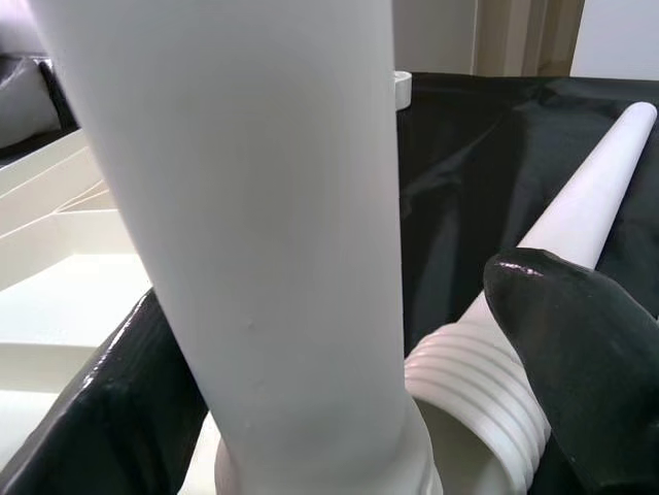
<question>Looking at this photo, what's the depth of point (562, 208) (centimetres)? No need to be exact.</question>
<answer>22</answer>
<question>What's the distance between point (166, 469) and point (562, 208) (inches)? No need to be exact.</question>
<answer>9</answer>
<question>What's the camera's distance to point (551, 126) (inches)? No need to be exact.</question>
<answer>16</answer>
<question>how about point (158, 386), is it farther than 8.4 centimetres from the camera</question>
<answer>No</answer>
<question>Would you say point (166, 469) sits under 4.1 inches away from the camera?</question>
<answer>Yes</answer>
